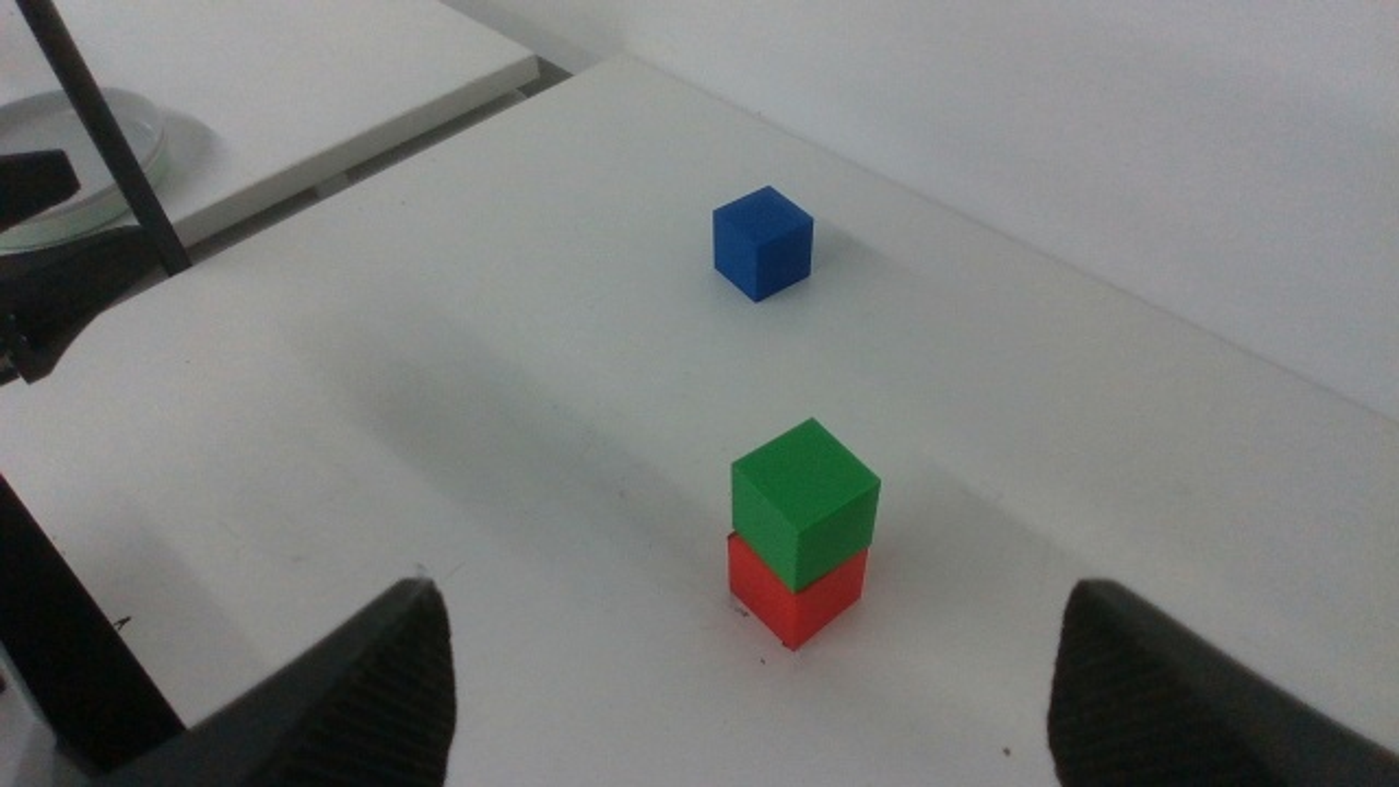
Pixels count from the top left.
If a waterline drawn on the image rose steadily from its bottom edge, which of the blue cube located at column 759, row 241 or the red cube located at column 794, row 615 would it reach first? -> The red cube
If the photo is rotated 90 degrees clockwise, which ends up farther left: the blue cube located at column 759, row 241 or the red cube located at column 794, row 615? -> The red cube
